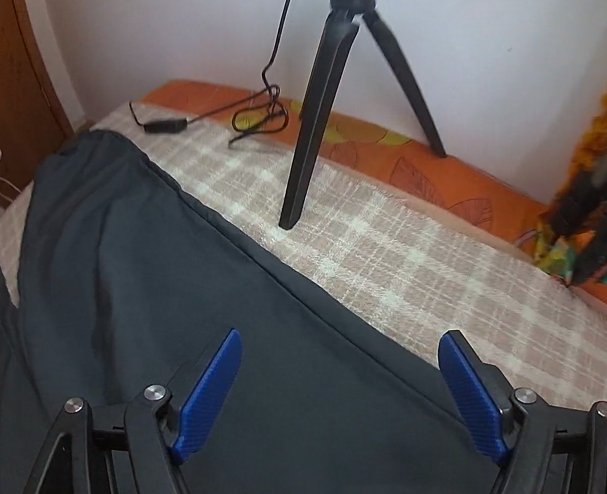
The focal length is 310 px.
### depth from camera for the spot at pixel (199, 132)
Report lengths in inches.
Close to 12.2 inches.

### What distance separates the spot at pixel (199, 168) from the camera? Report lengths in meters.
Looks like 0.273 meters.

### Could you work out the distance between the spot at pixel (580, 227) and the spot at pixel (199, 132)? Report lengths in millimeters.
I'd say 371 millimeters.

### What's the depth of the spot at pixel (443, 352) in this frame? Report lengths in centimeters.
Somewhere near 9.9 centimeters.

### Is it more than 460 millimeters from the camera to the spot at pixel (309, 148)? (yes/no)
No

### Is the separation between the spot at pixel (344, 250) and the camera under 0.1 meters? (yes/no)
No

